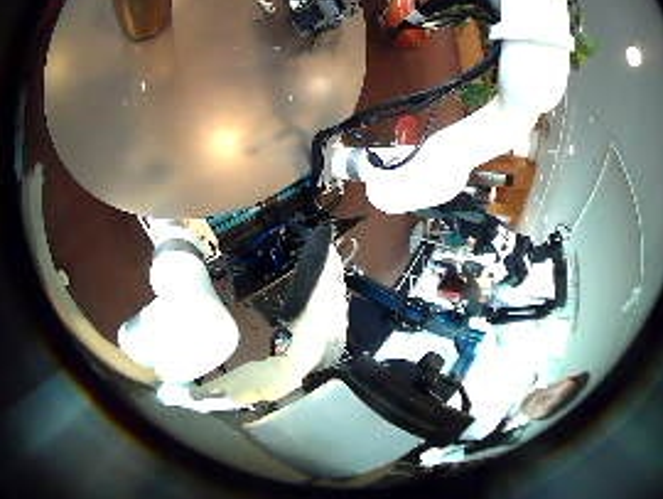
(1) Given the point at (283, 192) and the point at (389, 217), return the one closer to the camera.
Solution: the point at (283, 192)
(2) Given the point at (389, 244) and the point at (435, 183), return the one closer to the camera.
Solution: the point at (435, 183)
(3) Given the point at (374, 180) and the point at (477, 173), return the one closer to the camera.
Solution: the point at (374, 180)
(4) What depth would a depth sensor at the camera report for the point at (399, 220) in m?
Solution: 2.6 metres
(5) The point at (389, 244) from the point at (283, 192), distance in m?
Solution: 2.4 metres
